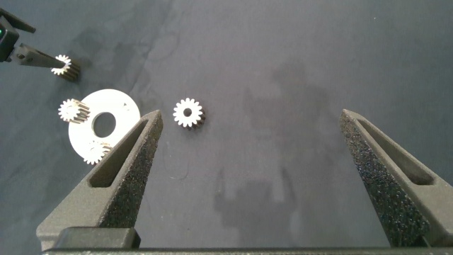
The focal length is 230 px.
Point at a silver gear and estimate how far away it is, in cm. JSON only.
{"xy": [100, 149], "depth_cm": 39.1}
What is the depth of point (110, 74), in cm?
45.3
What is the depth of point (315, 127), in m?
0.391
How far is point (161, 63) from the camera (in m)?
0.445
